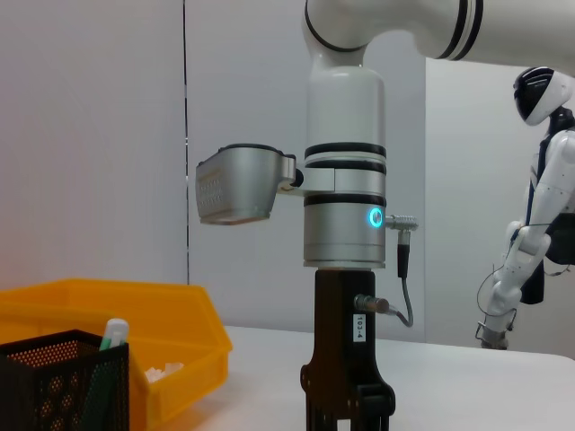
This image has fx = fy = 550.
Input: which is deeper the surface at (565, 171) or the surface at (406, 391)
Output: The surface at (565, 171).
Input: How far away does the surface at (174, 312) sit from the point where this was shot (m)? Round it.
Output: The surface at (174, 312) sits about 0.6 meters away.
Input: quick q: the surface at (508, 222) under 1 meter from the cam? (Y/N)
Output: N
